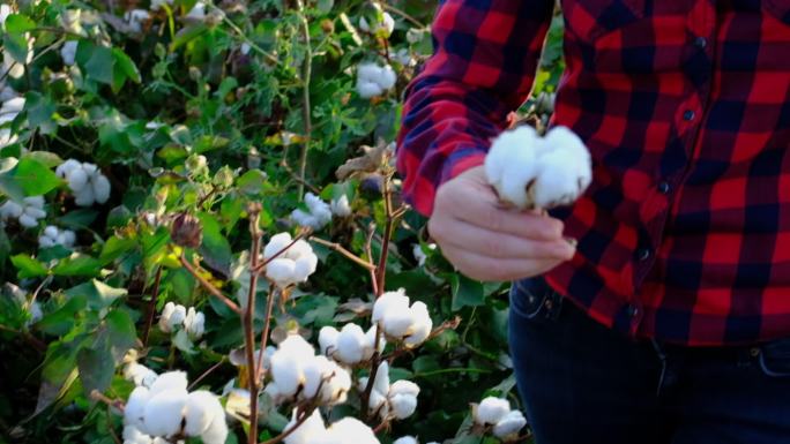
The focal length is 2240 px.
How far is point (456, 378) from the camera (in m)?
2.656
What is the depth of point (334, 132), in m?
3.008
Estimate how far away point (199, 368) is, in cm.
251.3
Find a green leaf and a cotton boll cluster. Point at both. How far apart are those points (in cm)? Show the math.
Green leaf: pixel (96, 293), depth ≈ 230.2 cm
Cotton boll cluster: pixel (538, 167), depth ≈ 151.6 cm
Gap in the image plane ≈ 41.9 cm
Depth gap = 230.2 − 151.6 = 78.6 cm
Straight-line distance = √(gap in the image plane² + depth gap²) = √(41.9² + 78.6²) = 89.1 cm
